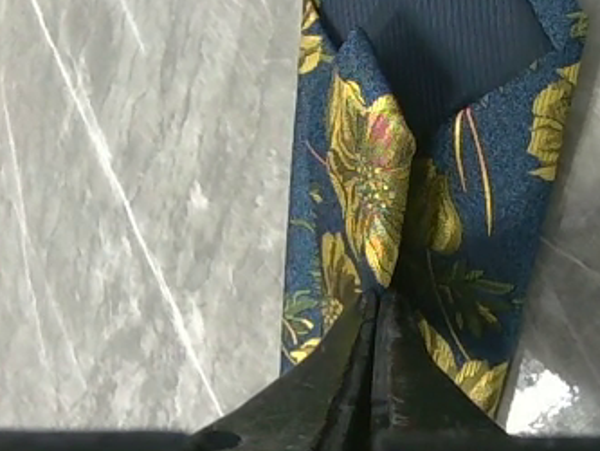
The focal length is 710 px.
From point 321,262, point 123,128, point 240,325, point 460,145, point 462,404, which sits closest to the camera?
point 462,404

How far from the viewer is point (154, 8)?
210 millimetres

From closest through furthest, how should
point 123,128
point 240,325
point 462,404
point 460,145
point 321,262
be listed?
point 462,404 → point 460,145 → point 321,262 → point 240,325 → point 123,128

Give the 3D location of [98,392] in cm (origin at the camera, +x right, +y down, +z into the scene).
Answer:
(-7.5, 6.3, 27.8)

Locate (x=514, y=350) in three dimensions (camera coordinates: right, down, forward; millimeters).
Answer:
(44, 26, 140)

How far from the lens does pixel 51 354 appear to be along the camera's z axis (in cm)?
30.2

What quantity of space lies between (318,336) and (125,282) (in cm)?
9.8

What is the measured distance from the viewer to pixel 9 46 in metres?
0.278

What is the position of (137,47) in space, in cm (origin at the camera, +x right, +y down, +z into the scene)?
(-4.7, -5.3, 21.9)

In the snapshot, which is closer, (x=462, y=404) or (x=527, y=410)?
(x=462, y=404)

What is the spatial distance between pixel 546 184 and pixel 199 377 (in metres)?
0.139

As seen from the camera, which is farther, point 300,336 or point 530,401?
point 300,336

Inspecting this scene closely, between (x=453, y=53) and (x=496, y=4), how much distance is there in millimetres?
13

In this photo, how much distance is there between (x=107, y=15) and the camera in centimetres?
22.7

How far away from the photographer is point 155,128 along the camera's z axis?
220 mm

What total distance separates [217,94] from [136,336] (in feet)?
0.318

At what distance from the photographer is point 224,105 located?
195mm

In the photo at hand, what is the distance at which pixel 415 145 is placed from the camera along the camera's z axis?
136 millimetres

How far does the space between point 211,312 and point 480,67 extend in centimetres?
11.8

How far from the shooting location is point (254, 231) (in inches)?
7.70

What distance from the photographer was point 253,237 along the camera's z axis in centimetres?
19.7

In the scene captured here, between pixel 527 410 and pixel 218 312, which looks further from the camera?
pixel 218 312
